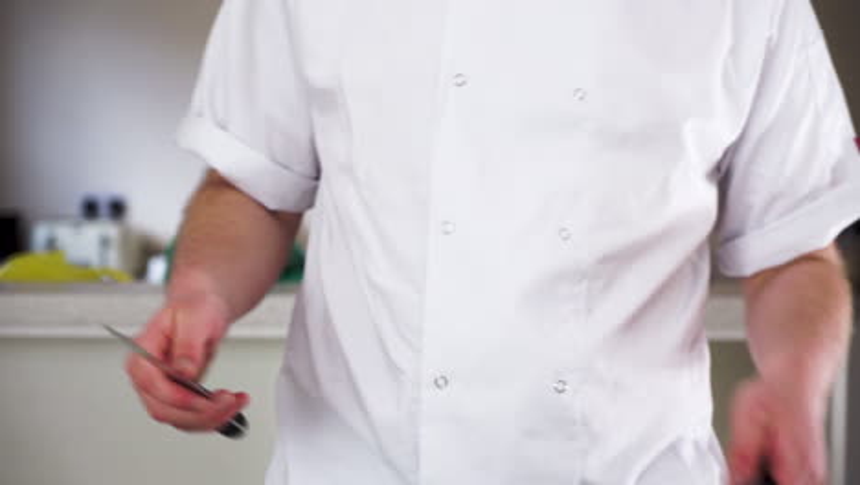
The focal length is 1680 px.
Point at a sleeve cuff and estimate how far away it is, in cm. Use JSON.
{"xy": [248, 168], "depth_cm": 185.7}
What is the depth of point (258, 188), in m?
1.872
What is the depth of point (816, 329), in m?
1.657
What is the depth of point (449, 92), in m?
1.686
